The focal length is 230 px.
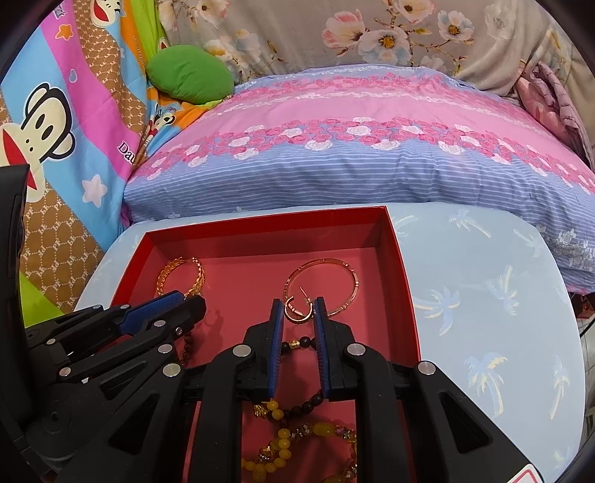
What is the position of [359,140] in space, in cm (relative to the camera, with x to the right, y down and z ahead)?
(8.4, -15.3, 28.8)

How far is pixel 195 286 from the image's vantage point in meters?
0.21

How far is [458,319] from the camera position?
0.14m

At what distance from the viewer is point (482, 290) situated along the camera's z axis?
0.15 meters

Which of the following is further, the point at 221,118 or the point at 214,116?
the point at 214,116

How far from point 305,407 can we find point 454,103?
2.302 ft

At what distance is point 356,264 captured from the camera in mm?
197

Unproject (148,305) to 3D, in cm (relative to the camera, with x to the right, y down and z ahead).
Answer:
(-10.0, 3.7, 12.7)

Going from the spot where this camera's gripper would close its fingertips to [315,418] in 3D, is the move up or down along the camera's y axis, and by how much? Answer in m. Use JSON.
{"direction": "down", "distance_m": 0.075}

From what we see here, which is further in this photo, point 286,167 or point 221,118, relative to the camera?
point 221,118

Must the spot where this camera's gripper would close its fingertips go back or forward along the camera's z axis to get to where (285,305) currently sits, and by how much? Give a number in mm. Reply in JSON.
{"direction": "forward", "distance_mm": 54}

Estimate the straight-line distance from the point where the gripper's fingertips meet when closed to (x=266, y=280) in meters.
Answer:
0.08

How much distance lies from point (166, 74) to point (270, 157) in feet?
2.04

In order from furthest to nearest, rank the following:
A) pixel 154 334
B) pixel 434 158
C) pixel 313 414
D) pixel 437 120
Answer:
1. pixel 437 120
2. pixel 434 158
3. pixel 313 414
4. pixel 154 334

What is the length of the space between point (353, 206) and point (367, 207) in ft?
0.36

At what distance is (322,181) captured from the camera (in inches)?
10.92

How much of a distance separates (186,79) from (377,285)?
2.662ft

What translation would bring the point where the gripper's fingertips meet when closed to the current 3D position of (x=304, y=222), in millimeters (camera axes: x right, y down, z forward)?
(4, -59, 58)

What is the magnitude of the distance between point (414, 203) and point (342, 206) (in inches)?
3.57

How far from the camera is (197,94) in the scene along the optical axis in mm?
581

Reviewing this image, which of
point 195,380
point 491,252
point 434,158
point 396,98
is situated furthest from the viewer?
point 396,98

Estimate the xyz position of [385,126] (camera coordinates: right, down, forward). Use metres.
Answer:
(0.138, -0.196, 0.312)

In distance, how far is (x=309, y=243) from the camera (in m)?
0.20

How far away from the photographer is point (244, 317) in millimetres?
184

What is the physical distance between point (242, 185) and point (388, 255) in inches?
8.66

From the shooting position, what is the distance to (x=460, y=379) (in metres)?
0.12

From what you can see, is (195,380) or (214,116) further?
(214,116)
